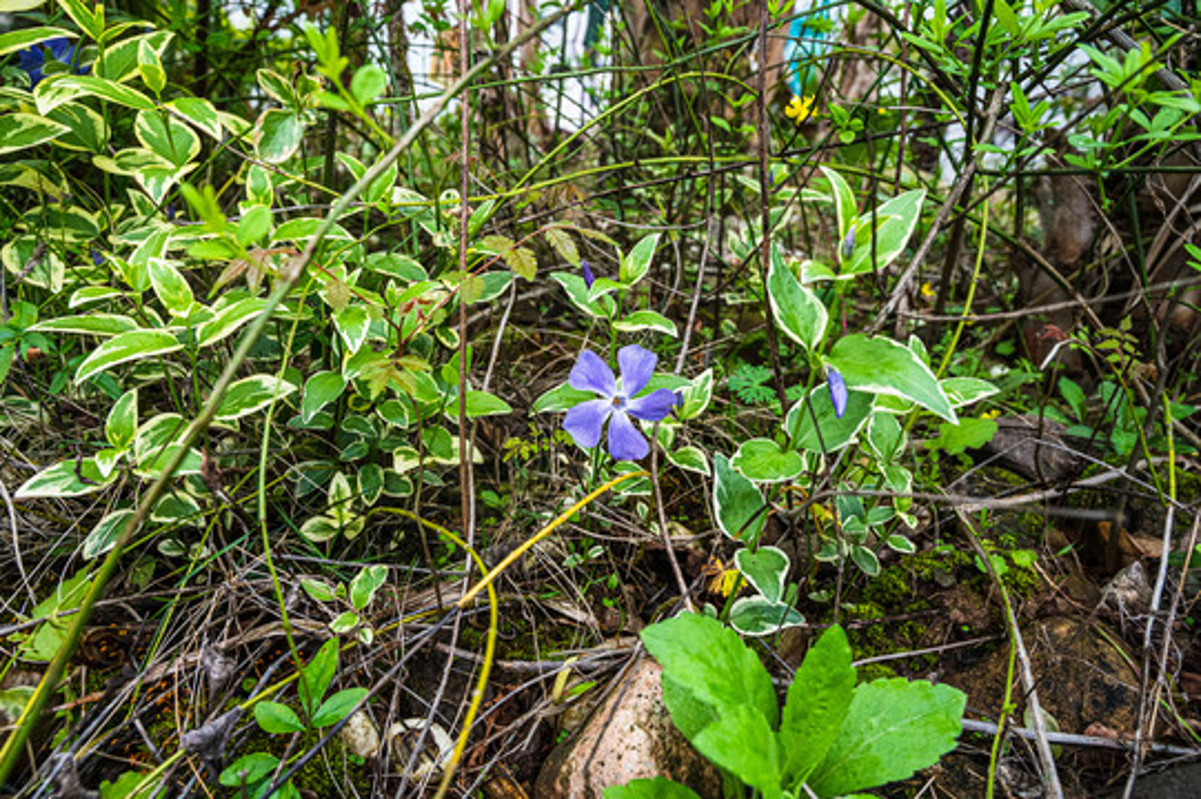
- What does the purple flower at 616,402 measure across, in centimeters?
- Something like 4.5 centimeters.
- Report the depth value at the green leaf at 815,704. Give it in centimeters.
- It's 31.1 centimeters away.
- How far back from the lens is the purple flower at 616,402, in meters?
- It's about 0.384 meters away.
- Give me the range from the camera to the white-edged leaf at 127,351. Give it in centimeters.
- Roughly 34.9 centimeters from the viewpoint.
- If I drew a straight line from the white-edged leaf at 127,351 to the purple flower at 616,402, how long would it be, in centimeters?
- I'd say 20.6 centimeters.
